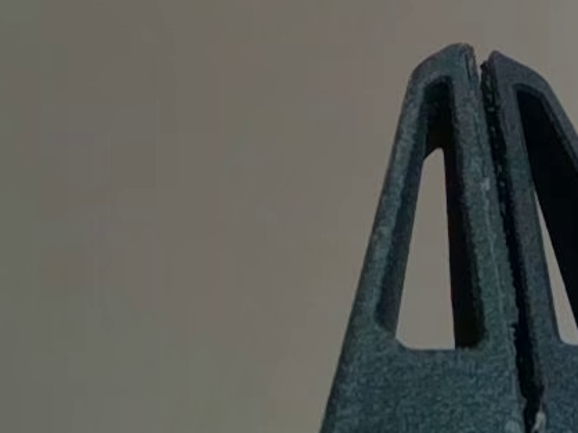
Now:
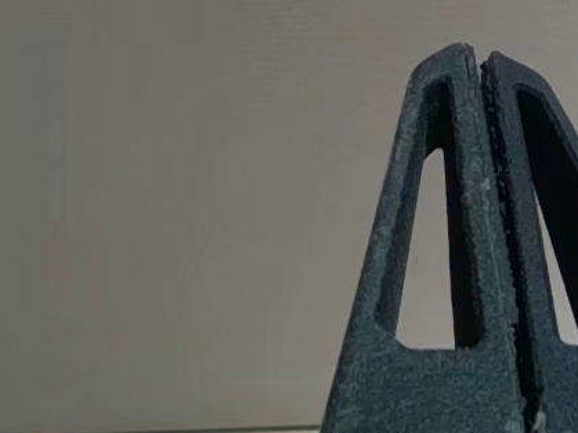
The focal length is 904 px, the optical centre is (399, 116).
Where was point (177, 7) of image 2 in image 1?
[213, 406]
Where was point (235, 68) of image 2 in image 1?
out of view
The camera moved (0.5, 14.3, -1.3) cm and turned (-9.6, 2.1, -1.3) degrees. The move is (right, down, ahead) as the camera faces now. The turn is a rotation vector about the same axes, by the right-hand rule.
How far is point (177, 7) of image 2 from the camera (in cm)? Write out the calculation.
Same point in image 1: (213, 406)
Lens distortion: small
Without the rotation = (213, 406) rotated by (9.6, -2.1, 1.3) degrees = (181, 243)
Disparity in y = 243 - 7 = 236 px
Pixels from centre = 243 - 116 = 127 px
Depth = (focal length * move down - pixels from centre * move ahead) / disparity = (904 * 14.3 - 127 * (-1.3)) / 236 = (12927.2 - (-165.1)) / 236 = 13092.3 / 236 = 55.5 cm
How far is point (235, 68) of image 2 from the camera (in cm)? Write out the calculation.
Same point in image 1: out of view, so can't triangulate
Estimated depth: about 58.7 cm
